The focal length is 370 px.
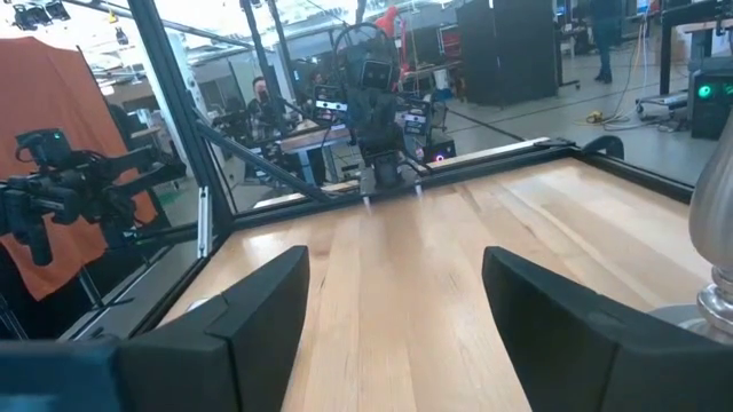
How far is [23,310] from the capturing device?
6.614 feet

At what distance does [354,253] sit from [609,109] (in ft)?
14.610

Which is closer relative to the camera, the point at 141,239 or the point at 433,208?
the point at 433,208

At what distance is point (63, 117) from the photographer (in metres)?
2.488

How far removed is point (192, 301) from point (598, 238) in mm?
546

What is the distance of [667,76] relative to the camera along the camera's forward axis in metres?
3.617

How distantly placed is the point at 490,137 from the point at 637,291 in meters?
3.912

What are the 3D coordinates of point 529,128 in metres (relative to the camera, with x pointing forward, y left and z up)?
(4.016, -1.776, 0.824)

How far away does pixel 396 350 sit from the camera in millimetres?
348

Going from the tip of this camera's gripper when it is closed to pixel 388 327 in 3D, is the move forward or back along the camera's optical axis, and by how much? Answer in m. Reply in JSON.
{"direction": "forward", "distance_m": 0.274}

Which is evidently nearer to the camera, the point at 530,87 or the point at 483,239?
the point at 483,239

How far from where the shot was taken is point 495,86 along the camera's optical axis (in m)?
5.093

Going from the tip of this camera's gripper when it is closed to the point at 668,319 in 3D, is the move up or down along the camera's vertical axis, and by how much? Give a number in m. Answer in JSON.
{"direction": "down", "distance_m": 0.064}

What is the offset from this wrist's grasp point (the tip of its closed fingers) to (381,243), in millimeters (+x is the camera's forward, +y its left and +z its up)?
(466, -15, -40)

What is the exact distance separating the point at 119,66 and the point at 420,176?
403.3cm

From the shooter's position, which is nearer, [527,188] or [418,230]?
[418,230]

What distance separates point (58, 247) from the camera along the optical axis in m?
2.282

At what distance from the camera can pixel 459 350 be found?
0.331 metres

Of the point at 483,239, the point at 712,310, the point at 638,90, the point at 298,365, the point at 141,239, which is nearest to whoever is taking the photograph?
the point at 712,310

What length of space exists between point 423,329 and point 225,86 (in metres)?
4.237

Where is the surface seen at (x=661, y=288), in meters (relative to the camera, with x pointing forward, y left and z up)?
(0.343, -0.275, -0.078)

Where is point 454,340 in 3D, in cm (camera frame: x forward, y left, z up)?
(34.4, -8.2, -12.5)

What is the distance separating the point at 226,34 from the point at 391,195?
13.181 feet

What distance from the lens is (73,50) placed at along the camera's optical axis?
2.743 meters

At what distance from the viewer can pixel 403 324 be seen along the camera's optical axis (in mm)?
382

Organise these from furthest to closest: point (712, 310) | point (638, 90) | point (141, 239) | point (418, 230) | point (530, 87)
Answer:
point (530, 87) → point (638, 90) → point (141, 239) → point (418, 230) → point (712, 310)

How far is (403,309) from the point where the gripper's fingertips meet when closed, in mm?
314
